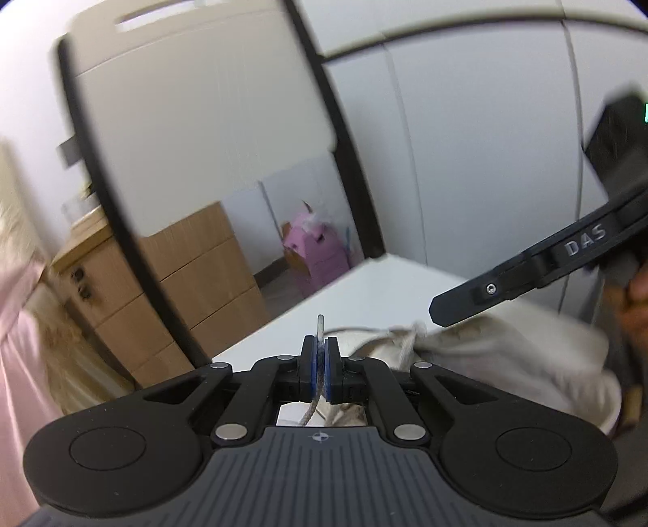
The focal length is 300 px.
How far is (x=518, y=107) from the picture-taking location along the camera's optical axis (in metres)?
0.358

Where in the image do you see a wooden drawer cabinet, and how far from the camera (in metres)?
(170, 283), 0.619 metres

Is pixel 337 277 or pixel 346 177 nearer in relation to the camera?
pixel 346 177

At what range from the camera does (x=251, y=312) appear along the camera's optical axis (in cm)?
77.8

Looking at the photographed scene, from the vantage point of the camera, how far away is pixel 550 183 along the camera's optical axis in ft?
1.258

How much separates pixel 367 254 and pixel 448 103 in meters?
0.321

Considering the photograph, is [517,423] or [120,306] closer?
[517,423]

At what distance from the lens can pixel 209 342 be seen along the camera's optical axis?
0.714 metres

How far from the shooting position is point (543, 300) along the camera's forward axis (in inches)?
19.42

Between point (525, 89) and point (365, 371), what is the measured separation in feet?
1.642

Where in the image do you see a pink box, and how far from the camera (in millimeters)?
[316, 251], 887 millimeters

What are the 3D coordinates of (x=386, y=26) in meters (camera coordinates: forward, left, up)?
(0.435, -0.129, 0.474)

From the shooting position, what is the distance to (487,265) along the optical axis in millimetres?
583

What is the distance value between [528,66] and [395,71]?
0.271m

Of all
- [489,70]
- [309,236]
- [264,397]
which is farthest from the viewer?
[309,236]

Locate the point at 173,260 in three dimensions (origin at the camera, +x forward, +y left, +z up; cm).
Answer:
(61.1, 31.9, 2.4)

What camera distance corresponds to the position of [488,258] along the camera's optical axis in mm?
572

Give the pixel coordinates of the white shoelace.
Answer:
(319,324)

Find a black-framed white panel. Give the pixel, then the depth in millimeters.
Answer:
(194, 121), 304 millimeters

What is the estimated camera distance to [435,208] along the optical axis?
62.1 cm

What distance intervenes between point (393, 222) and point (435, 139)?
0.866 ft
